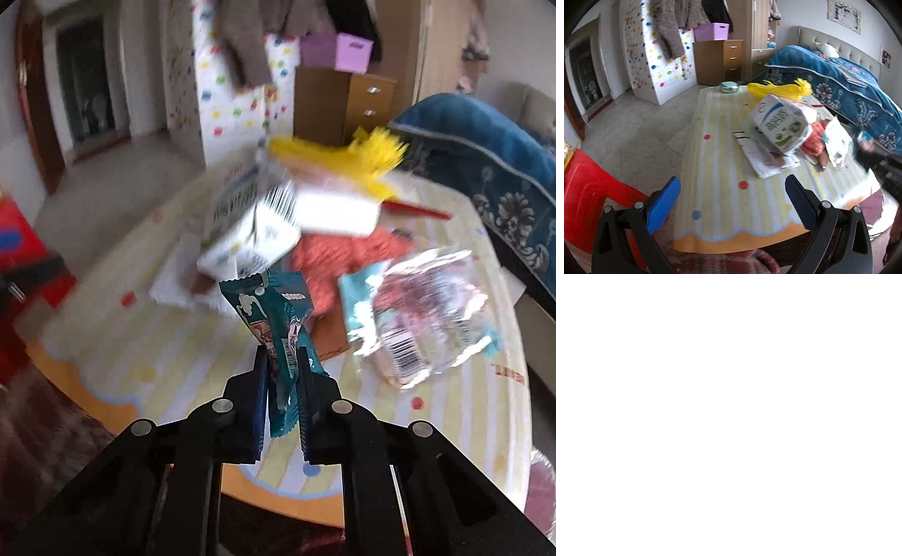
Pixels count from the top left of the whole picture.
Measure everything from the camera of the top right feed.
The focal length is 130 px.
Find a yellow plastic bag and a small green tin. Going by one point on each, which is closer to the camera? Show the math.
Yellow plastic bag: at (777, 89), depth ≈ 26.0 cm
Small green tin: at (728, 86), depth ≈ 37.5 cm
Comparison: 26.0 < 37.5
Answer: yellow plastic bag
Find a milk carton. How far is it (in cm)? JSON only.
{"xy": [781, 124], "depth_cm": 19.6}
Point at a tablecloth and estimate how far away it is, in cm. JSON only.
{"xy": [722, 168], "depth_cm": 19.8}
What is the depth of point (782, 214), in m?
0.144
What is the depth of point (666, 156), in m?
0.717
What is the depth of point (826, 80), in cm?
43.1
